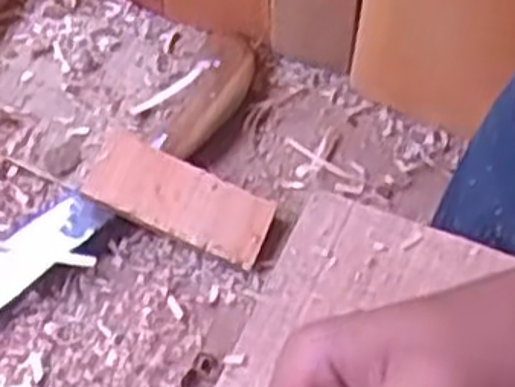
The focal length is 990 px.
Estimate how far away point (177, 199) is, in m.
0.623
